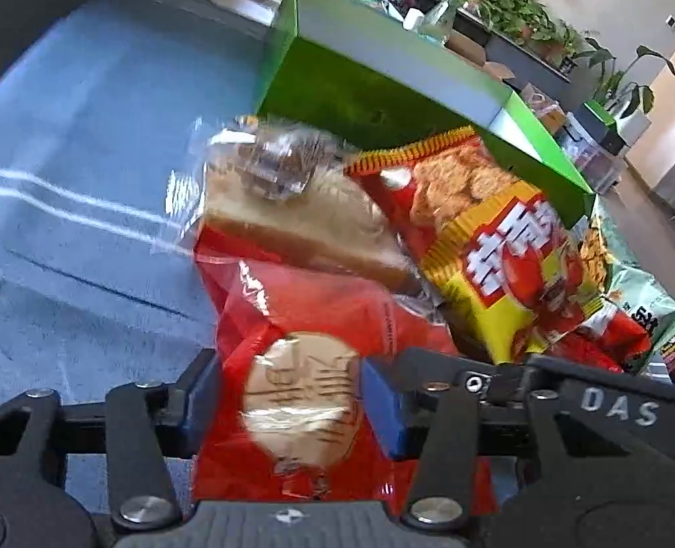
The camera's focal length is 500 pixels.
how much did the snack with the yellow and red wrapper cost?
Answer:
i can't tell the price from this photo.
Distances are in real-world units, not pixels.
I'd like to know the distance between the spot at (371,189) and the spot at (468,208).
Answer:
Roughly 5.3 centimetres.
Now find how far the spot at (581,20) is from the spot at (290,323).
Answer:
Roughly 323.4 centimetres.
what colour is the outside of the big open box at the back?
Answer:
bright green
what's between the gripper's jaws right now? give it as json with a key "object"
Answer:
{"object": "red plastic packet with a round beige label"}
